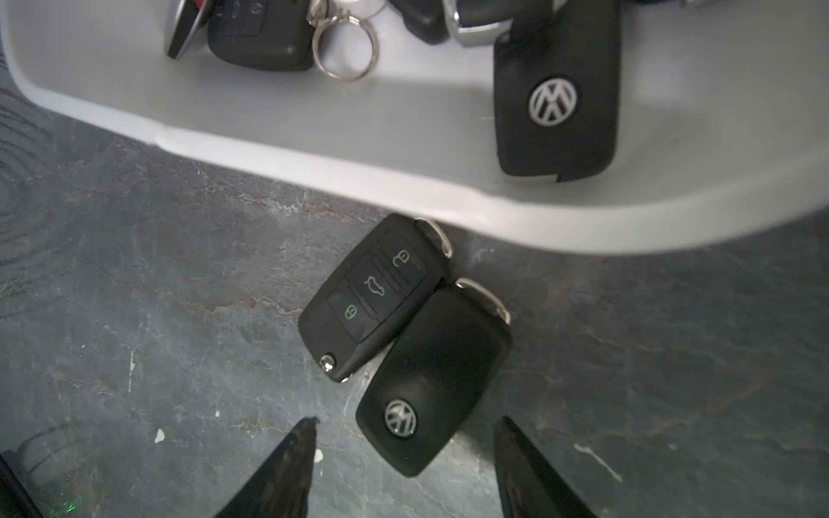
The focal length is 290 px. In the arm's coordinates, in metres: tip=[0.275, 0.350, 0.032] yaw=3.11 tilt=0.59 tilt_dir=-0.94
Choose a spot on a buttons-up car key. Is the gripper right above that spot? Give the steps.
Buttons-up car key: pixel (375, 295)
Spot straight below the gripper: (413, 415)
Error right in the image: about -0.014 m
Error up in the image: about 0.038 m
Image right, in the arm's axes = (cos(yaw), sin(yaw)) = (cos(3.11), sin(3.11)) = (-1.000, 0.032)
Image up, in the arm's axes = (-sin(yaw), cos(yaw)) = (-0.032, -1.000)
Move = error right * image right + error up * image up = -0.014 * (-1.000, 0.032) + 0.038 * (-0.032, -1.000) = (0.013, -0.038) m
Target = tip + move = (0.275, 0.350) + (0.013, -0.038) = (0.288, 0.312) m
Distance to move = sqrt(0.013^2 + (-0.038)^2) = 0.040 m
Lined up (within 0.02 m)? 0.040 >= 0.02, so no
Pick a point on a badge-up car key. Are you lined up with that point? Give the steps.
Badge-up car key: pixel (433, 380)
Spot straight below the gripper: (413, 415)
Error right in the image: about 0.008 m
Error up in the image: about 0.011 m
Image right, in the arm's axes = (cos(yaw), sin(yaw)) = (cos(3.11), sin(3.11)) = (-1.000, 0.032)
Image up, in the arm's axes = (-sin(yaw), cos(yaw)) = (-0.032, -1.000)
Move = error right * image right + error up * image up = 0.008 * (-1.000, 0.032) + 0.011 * (-0.032, -1.000) = (-0.008, -0.011) m
Target = tip + move = (0.275, 0.350) + (-0.008, -0.011) = (0.267, 0.339) m
Distance to move = sqrt((-0.008)^2 + (-0.011)^2) = 0.014 m
Lined up (within 0.02 m)? 0.014 < 0.02, so yes
